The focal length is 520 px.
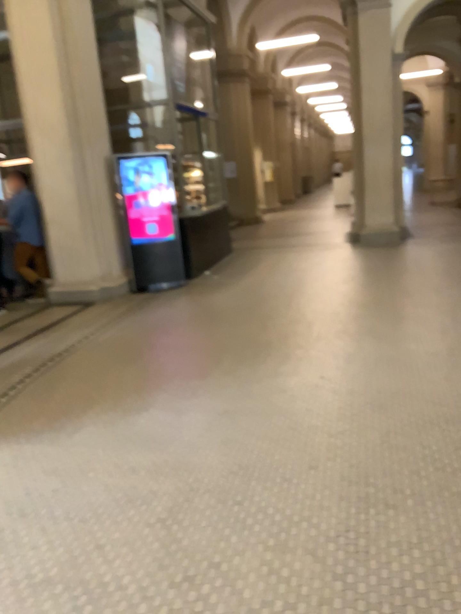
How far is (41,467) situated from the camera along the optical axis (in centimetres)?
281

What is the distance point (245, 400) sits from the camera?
3.41m

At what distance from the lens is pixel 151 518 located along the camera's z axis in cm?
230

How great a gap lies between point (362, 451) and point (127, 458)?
126 cm

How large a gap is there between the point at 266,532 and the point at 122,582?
1.96ft

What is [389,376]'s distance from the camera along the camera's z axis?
356 centimetres

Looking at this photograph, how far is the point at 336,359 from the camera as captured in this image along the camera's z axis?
3953 millimetres

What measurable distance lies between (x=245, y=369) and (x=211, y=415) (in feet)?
2.48

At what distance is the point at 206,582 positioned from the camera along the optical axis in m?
1.89

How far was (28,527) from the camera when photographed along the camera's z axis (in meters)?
2.31

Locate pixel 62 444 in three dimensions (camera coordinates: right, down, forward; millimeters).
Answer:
(-1000, 820, 3055)

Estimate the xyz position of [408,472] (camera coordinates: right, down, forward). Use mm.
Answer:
(840, 796, 2455)

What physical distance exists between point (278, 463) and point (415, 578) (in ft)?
3.00

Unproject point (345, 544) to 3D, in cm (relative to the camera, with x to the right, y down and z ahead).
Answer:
(45, 94, 202)

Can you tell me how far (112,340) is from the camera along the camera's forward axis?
498 cm

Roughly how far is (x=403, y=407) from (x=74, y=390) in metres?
2.33

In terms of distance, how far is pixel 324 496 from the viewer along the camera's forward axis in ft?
7.64

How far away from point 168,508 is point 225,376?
1.57 meters
